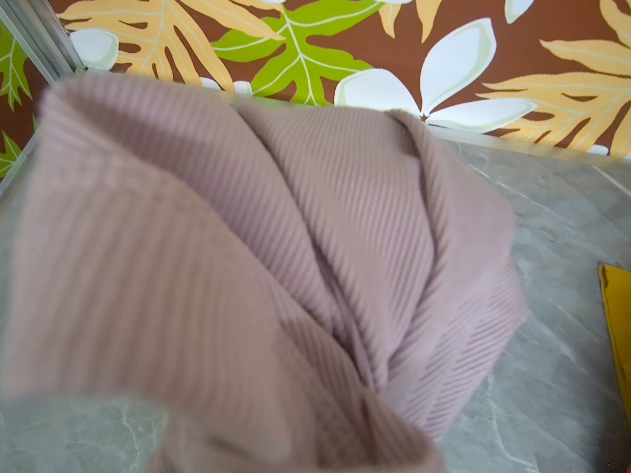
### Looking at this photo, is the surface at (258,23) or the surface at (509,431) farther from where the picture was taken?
the surface at (258,23)

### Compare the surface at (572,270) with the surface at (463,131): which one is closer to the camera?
the surface at (572,270)

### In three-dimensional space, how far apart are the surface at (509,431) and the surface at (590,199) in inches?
10.2 inches

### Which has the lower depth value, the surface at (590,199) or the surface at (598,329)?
the surface at (598,329)

